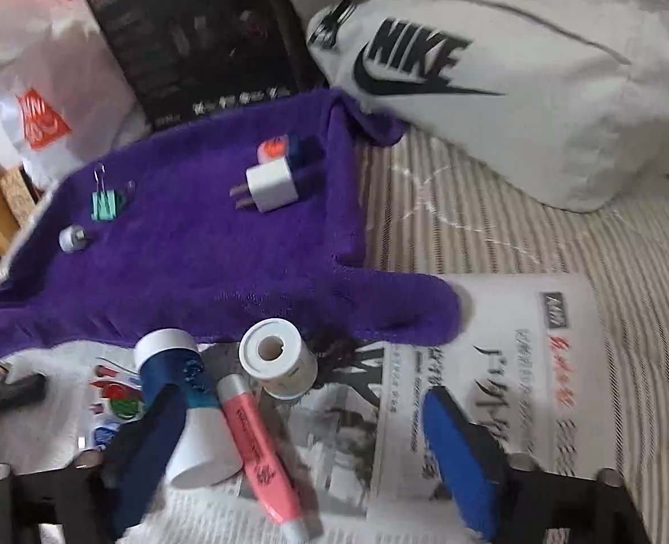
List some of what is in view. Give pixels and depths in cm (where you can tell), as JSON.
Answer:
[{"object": "white roll", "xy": [277, 359], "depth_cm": 14.1}, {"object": "grey Nike bag", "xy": [524, 70], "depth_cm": 15.1}, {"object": "pink highlighter", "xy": [263, 450], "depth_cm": 13.4}, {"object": "blue-and-white tube", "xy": [183, 404]}]

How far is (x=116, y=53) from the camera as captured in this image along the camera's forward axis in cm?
29.6

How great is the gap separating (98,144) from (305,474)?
1.472ft

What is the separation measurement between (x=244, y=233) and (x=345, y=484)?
16.8 cm

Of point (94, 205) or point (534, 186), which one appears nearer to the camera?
point (534, 186)

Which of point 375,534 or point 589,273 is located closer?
point 375,534

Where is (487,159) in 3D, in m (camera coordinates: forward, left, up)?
(0.222, -0.109, 0.080)

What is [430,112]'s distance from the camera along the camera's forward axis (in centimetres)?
23.3

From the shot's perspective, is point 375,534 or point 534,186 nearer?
point 375,534

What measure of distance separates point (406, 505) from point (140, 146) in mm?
372

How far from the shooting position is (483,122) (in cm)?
20.0

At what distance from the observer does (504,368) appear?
0.467 feet

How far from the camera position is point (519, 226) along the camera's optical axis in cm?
19.8

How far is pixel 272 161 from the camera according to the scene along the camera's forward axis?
22.8cm

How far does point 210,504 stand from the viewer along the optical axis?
12.9cm

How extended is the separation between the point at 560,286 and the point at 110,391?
0.237 meters

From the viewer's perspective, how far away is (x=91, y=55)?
0.284m

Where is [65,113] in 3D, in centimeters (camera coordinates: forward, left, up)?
(28.8, 30.9, 19.7)
